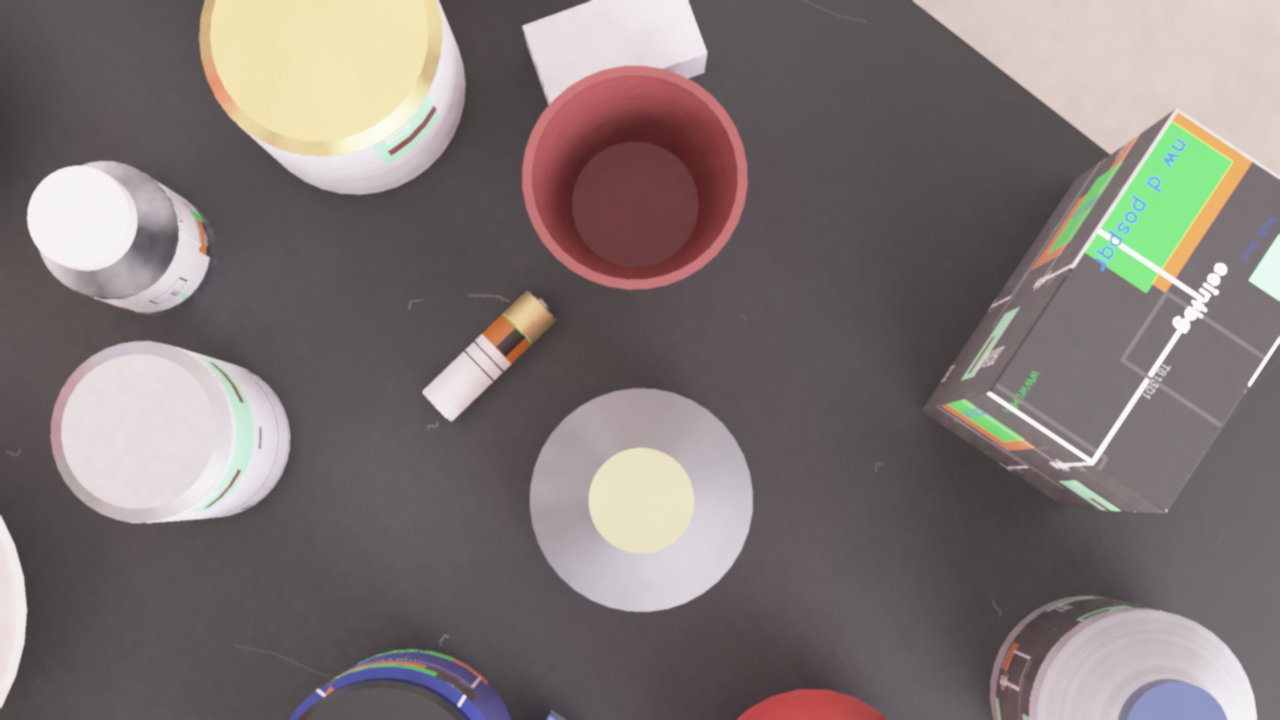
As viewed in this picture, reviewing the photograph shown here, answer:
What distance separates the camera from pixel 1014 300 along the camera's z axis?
32.15 inches

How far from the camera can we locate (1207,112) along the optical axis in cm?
168.1

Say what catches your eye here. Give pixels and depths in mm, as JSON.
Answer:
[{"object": "block", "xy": [614, 40], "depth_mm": 850}, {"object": "cup", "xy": [634, 177], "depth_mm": 884}]

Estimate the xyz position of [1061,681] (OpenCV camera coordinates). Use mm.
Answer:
(126, 96, 771)

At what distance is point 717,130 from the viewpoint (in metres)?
0.817

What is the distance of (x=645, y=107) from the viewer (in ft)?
2.764

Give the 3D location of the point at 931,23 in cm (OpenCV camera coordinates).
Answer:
(10.1, -11.6, 89.1)

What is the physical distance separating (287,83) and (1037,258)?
0.247 m

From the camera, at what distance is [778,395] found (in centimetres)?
88.5

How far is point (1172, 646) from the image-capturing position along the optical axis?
2.507 feet

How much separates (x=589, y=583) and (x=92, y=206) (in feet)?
0.609

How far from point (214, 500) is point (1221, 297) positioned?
0.995 feet

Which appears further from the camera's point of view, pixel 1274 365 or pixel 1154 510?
pixel 1274 365

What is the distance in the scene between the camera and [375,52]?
78.0cm

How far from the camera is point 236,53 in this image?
30.70 inches

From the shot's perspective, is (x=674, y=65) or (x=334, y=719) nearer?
(x=334, y=719)

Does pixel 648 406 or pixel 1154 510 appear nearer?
pixel 1154 510

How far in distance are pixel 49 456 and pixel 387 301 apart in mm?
127
